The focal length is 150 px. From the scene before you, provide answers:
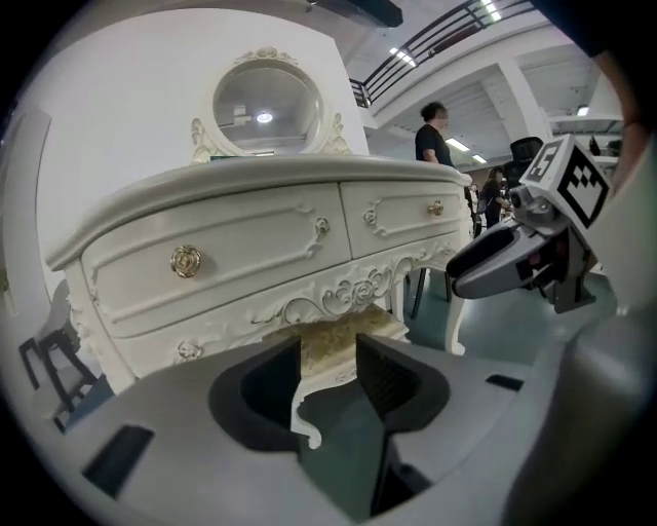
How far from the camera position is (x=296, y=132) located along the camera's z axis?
0.410 meters

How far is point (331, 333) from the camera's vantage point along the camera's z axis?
1.157 feet

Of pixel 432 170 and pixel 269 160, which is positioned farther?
pixel 432 170

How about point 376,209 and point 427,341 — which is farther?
point 427,341

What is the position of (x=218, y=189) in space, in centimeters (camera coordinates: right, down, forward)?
(-12.8, -8.7, 14.7)

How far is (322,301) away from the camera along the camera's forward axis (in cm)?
22.5

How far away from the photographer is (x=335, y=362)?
0.279m

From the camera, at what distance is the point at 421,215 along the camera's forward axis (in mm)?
282

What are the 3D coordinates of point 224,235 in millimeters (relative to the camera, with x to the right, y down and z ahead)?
(-124, -34, 163)

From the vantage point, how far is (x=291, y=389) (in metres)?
0.073

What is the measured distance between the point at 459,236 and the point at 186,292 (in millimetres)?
582

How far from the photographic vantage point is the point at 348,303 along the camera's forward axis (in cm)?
24.3

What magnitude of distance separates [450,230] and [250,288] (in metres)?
0.447

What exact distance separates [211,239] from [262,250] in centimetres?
6.3

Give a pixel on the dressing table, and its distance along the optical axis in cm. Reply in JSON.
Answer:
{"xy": [204, 267], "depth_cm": 15.7}

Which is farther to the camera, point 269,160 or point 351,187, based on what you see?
point 351,187

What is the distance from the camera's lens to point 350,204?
219 millimetres

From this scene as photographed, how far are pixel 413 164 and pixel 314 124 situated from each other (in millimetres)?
402
